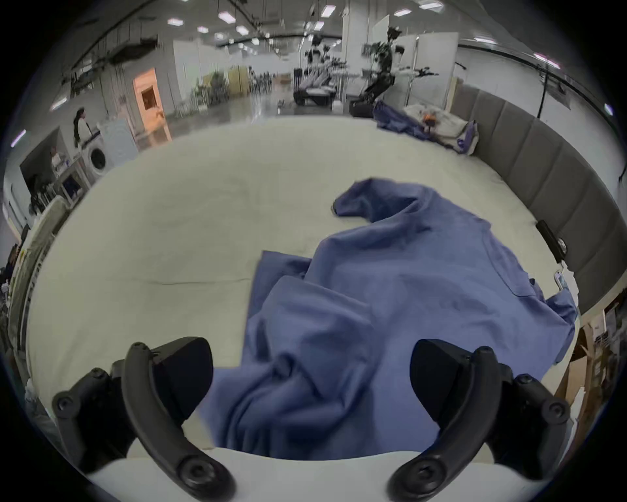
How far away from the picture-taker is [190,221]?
0.205 metres

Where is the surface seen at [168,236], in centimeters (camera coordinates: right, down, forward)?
(-18.4, -2.0, 18.9)

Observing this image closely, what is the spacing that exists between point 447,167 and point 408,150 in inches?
5.33

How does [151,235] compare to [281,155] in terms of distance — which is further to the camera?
[281,155]

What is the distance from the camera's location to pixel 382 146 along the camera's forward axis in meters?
0.403

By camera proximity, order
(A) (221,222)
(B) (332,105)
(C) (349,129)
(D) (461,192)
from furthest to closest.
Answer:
(B) (332,105), (C) (349,129), (D) (461,192), (A) (221,222)

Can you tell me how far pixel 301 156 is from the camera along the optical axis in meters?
0.319

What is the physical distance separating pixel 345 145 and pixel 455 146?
0.590m

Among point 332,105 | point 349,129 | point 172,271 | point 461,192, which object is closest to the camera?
point 172,271

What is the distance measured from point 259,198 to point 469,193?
486 mm

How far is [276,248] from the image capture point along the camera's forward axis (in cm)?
19.4

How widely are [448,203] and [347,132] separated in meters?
0.320

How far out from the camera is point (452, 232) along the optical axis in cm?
23.9

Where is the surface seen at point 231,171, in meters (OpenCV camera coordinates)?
(-0.138, -0.135, 0.274)

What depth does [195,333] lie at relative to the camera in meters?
0.134

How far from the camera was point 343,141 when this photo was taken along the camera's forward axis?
15.13 inches

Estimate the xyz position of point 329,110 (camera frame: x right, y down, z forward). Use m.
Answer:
(0.226, -2.058, 2.196)

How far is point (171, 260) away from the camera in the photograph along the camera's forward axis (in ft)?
0.562

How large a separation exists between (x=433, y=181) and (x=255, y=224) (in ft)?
1.238

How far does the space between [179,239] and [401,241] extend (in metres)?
0.275

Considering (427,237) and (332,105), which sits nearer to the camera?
(427,237)

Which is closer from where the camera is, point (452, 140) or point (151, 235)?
point (151, 235)

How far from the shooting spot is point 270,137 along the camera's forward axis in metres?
0.365
